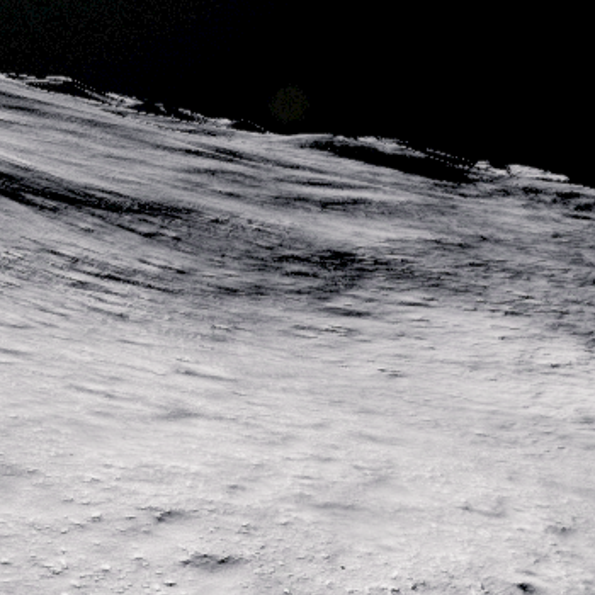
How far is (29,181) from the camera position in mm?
36553

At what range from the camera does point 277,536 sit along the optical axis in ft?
24.7

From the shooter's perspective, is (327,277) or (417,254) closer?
(327,277)

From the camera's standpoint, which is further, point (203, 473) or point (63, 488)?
point (203, 473)

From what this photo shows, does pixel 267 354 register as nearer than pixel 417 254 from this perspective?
Yes

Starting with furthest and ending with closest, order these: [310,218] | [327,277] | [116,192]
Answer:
[310,218]
[116,192]
[327,277]

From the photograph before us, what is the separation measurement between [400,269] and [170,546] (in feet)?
116

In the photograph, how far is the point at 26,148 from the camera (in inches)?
2008

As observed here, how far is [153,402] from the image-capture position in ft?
39.5

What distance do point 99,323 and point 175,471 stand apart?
33.9 feet

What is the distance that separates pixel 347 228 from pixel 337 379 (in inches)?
1507

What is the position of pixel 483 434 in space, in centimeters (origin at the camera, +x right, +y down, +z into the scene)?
(484, 342, 1434)

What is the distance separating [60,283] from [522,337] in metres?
22.2

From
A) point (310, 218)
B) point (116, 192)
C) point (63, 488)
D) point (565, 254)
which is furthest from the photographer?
point (565, 254)

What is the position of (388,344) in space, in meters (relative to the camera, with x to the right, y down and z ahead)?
(4.03, 1.89, 23.96)

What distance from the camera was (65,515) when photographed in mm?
7039

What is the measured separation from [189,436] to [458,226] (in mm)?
62091

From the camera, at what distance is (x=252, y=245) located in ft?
126

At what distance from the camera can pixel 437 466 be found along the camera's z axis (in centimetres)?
1133

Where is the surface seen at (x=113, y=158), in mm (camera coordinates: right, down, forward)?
(-20654, -16024, 62552)

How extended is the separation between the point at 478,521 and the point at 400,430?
14.4 ft

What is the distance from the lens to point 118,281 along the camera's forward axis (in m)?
24.3

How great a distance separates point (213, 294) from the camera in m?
26.4
